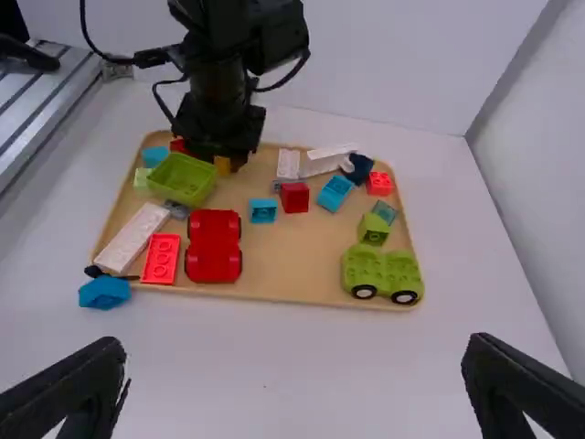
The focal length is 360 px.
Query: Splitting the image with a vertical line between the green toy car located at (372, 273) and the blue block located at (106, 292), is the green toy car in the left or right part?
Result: right
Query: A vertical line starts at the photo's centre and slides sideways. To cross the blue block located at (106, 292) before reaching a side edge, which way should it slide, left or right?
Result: left
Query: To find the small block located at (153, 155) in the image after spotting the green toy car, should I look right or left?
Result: left
